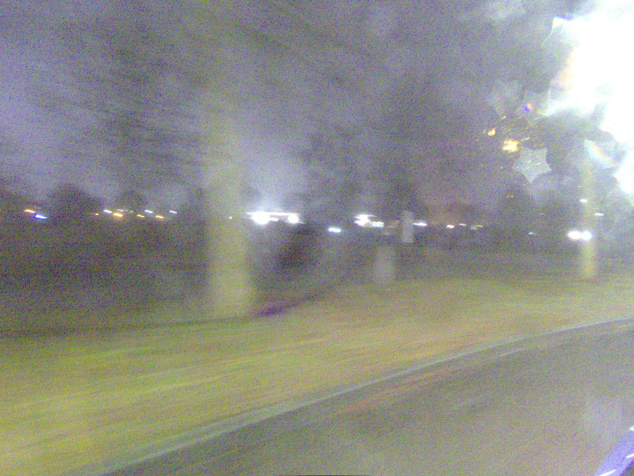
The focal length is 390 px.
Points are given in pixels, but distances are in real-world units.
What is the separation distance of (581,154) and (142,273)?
1211cm

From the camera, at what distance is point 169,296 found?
288 inches

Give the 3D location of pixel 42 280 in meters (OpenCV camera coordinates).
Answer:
(-5.78, 0.85, 8.44)

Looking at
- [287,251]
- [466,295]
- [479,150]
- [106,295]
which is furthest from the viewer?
[479,150]

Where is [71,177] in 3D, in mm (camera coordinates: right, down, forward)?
(-7334, -1756, 11963)

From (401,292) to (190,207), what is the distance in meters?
70.6

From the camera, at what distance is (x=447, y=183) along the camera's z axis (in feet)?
53.8

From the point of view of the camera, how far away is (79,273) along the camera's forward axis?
9576 mm

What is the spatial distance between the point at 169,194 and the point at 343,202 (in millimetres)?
26309

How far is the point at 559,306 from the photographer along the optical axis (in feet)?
24.5

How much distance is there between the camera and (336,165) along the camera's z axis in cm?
3779

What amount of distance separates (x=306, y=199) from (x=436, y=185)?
2565 centimetres

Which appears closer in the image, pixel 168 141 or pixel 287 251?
pixel 168 141

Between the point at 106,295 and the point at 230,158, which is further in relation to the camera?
the point at 106,295

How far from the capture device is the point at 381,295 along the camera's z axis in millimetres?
8106

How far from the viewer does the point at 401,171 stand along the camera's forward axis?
61.0ft

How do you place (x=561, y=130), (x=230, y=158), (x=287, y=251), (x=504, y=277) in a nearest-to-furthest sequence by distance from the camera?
(x=230, y=158) → (x=561, y=130) → (x=504, y=277) → (x=287, y=251)

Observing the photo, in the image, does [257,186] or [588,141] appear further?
[588,141]

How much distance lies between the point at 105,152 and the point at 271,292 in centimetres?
709

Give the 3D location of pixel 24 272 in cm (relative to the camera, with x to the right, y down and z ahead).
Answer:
(-668, 76, 917)

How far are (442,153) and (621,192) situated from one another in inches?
1200

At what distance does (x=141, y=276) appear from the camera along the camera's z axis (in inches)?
373

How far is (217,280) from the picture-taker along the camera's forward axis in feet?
30.5
